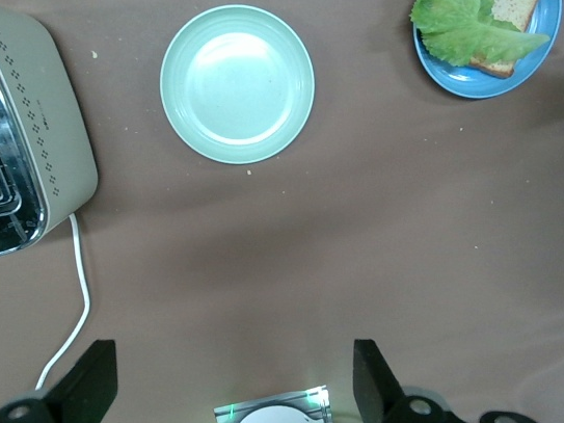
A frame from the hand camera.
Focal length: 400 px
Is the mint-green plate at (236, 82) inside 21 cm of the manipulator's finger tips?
no
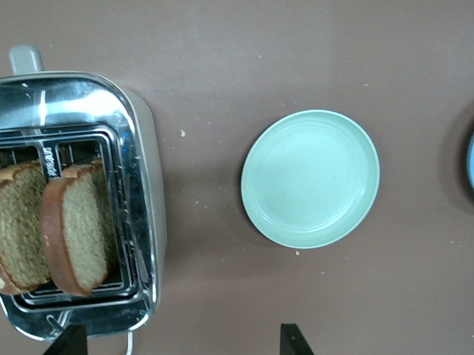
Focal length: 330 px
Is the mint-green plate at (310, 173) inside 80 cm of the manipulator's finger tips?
yes
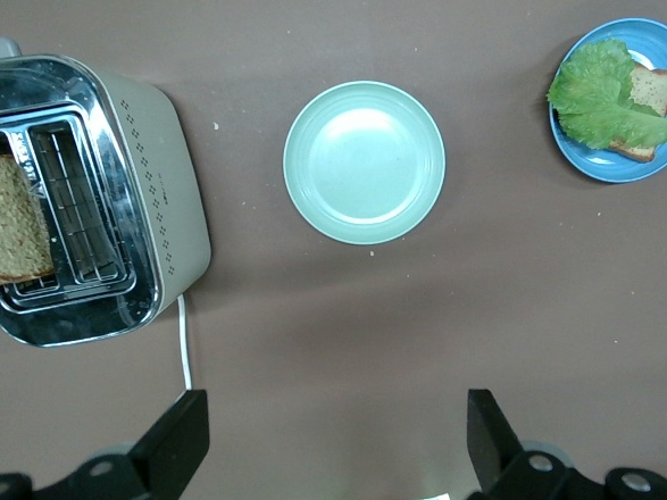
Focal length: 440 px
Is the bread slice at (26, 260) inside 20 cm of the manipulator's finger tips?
no
